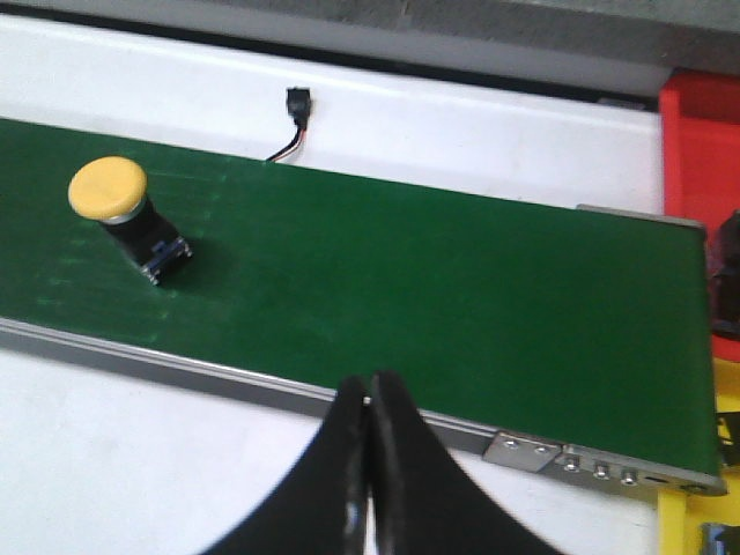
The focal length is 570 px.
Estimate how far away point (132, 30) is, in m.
0.560
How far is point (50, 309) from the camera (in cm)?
33.6
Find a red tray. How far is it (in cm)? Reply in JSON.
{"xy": [700, 103], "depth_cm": 46.5}
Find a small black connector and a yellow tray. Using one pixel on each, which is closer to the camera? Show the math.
Small black connector: pixel (298, 97), depth ≈ 48.7 cm
Yellow tray: pixel (682, 513), depth ≈ 30.6 cm
Compare the depths: 30.6 < 48.7
Answer: yellow tray
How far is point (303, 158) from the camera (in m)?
0.472
